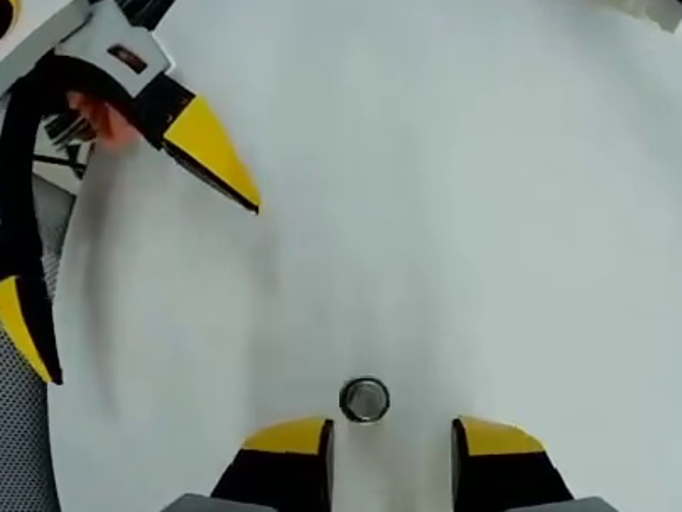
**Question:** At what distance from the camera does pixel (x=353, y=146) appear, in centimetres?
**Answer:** ~20.0 cm.

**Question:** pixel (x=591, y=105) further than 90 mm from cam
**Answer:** Yes.

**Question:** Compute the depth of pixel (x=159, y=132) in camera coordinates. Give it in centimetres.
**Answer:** ~11.6 cm.

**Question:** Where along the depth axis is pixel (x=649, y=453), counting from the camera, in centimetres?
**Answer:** ~12.2 cm.

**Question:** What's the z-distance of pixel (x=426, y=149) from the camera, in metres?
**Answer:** ~0.197 m.

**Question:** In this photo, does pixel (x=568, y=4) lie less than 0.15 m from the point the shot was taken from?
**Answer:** No.

